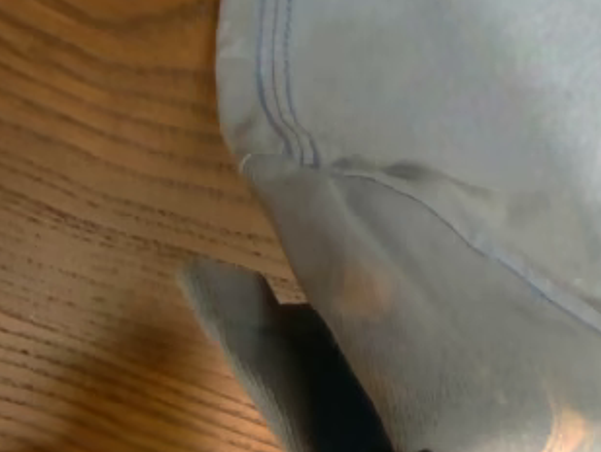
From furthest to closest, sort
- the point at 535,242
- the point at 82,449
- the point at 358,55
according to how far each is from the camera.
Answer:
the point at 82,449, the point at 535,242, the point at 358,55

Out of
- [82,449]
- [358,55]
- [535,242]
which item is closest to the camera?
[358,55]

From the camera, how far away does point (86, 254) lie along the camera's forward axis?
0.710ft

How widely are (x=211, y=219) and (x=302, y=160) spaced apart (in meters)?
0.036

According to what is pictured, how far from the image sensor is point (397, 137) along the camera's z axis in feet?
0.667

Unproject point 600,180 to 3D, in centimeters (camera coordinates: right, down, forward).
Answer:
(10.4, -1.6, 20.8)

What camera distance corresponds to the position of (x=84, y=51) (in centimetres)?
19.5

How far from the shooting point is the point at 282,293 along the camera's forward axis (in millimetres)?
222

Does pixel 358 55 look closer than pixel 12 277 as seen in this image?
Yes

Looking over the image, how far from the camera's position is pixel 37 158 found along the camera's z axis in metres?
0.205

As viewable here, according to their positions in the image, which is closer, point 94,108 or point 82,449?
point 94,108

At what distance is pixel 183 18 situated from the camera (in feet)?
0.631

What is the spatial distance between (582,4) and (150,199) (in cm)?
15.0

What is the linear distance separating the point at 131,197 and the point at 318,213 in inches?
2.31

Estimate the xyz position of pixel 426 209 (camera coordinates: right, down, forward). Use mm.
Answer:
(43, -6, 209)

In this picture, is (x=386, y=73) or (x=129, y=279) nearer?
(x=386, y=73)

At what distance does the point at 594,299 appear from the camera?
22.3 centimetres

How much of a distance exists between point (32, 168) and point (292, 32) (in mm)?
88

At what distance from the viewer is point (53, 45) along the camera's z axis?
19.4cm

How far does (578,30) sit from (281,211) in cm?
11.2

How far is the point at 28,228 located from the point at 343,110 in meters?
0.105

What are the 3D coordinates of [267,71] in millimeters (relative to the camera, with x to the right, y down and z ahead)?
(-9, -46, 196)

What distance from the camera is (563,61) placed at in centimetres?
19.6
